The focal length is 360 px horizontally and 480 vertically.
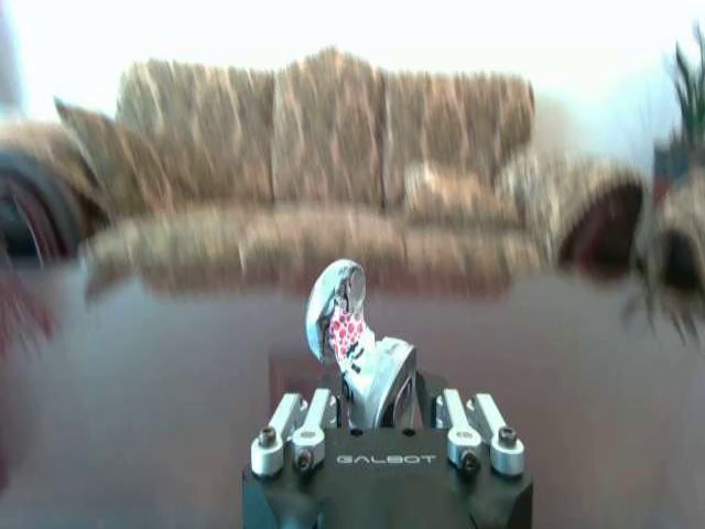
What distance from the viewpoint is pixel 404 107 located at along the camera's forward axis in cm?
174.1

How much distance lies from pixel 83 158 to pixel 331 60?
108.5cm

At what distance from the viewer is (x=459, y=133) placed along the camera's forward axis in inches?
68.35

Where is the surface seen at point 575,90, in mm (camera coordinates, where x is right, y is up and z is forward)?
(1258, 772, 2043)

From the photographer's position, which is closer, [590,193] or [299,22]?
[590,193]

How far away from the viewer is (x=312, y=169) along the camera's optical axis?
173.4cm

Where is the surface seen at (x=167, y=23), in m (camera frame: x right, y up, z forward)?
(-1.003, 0.983, 1.890)

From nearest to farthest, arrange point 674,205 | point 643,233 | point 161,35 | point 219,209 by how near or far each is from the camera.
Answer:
point 674,205, point 643,233, point 219,209, point 161,35

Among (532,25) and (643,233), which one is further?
(532,25)

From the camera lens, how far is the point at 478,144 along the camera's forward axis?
1744 mm

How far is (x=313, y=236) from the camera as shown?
1230 mm

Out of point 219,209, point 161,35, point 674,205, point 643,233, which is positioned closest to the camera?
point 674,205

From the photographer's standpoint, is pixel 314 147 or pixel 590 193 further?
pixel 314 147

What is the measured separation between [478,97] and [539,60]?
571mm

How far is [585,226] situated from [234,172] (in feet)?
4.871

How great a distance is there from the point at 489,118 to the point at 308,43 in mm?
1003

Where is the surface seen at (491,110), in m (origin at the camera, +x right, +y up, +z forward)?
(0.659, 0.582, 1.737)

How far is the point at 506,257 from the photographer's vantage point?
124.2cm

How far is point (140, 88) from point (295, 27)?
2.663 feet

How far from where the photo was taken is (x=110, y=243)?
1209 mm

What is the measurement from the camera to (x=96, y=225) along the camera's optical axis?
126.3cm

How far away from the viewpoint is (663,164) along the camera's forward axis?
1.963 metres

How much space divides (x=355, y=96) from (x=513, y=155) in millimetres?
810
